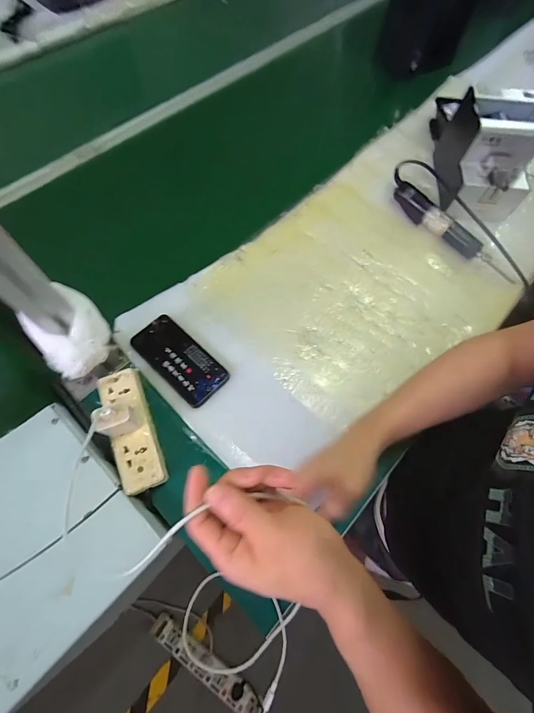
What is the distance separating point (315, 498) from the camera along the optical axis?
0.360m

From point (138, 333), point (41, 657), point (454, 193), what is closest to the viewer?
point (41, 657)

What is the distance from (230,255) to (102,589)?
51.8 centimetres

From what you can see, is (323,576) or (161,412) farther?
(161,412)

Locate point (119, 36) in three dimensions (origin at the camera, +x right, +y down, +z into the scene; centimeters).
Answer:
(-47.3, -102.7, 105.9)

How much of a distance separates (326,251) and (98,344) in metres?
0.428

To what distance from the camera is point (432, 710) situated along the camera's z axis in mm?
253

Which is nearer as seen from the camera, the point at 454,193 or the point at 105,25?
the point at 454,193

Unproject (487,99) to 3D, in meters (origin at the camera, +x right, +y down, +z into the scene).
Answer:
(0.396, -0.461, 0.591)

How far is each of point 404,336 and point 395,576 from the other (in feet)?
1.299

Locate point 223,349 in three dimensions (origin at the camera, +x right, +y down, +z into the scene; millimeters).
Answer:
(-70, -11, 522)

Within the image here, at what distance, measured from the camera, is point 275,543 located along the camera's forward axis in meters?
0.232

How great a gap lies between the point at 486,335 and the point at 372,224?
13.60 inches

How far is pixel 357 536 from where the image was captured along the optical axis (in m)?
0.552

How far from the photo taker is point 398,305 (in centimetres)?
58.7

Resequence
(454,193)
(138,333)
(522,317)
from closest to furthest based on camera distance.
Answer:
(138,333)
(522,317)
(454,193)

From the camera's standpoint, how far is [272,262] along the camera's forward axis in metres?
0.602

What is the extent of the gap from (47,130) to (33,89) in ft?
0.384

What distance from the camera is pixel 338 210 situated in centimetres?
67.3

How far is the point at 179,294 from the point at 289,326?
19.5 centimetres

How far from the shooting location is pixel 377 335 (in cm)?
55.7

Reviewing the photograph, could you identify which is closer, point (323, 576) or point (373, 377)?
point (323, 576)

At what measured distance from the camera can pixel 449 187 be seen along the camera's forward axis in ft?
2.108
